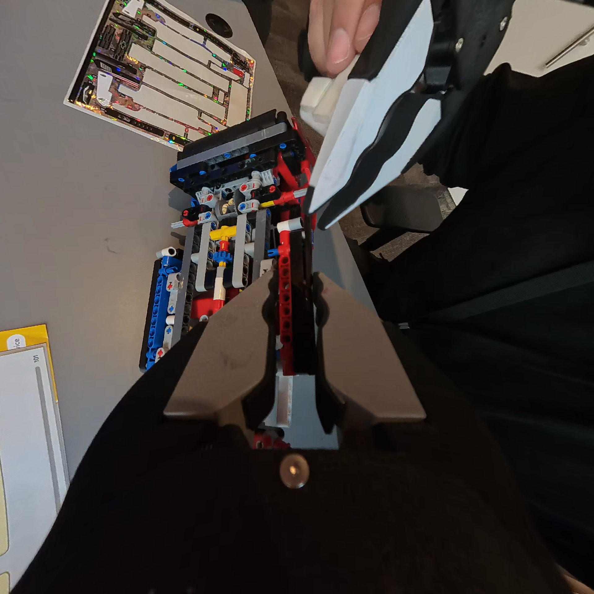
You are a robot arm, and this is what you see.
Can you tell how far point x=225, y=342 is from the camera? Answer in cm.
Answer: It's about 8 cm away.
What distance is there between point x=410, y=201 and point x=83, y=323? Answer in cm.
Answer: 53 cm or so.
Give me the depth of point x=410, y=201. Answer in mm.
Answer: 487 mm.
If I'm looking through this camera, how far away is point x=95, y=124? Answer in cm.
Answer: Looks like 22 cm.
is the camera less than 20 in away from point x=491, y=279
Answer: Yes
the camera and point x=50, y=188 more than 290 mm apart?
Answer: No
